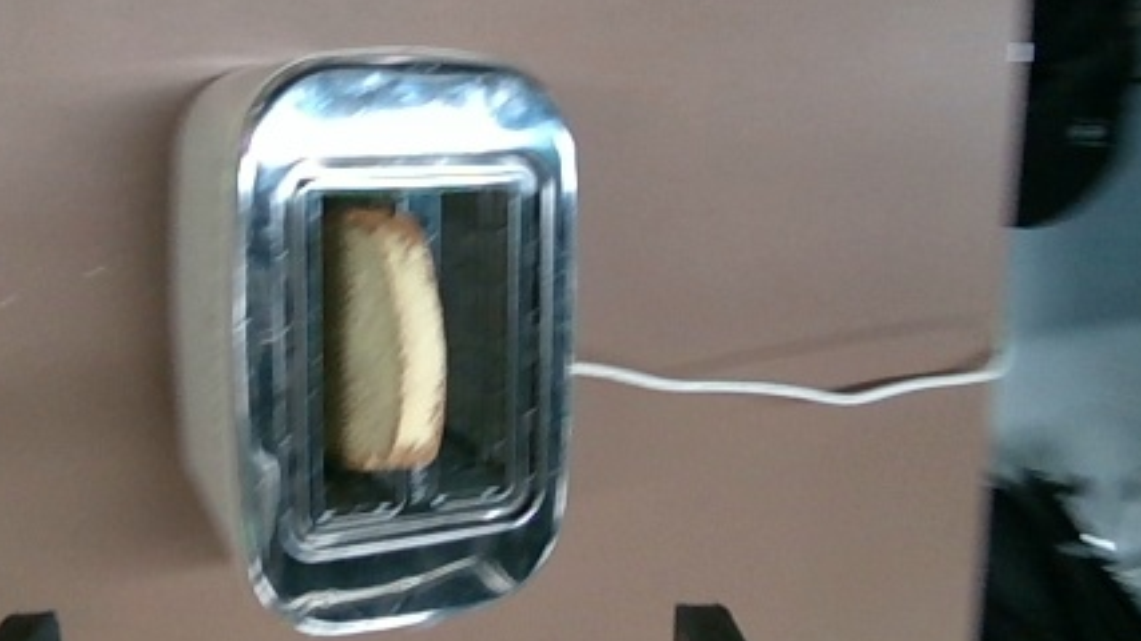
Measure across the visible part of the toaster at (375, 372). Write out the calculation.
Actual size ≈ 24.5 cm
Endpoints: (375, 52), (375, 628)
Size in the image = 628 - 52 = 576 px
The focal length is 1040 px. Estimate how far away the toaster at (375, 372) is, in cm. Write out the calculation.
Depth = focal length * actual size / size in the image = 1040 * 24.5 / 576 = 44.2 cm
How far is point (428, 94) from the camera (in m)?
0.426
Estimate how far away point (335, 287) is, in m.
0.429
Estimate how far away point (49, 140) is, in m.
0.540
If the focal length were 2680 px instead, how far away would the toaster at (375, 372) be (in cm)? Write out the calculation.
Depth = focal length * actual size / size in the image = 2680 * 24.5 / 576 = 114.0 cm
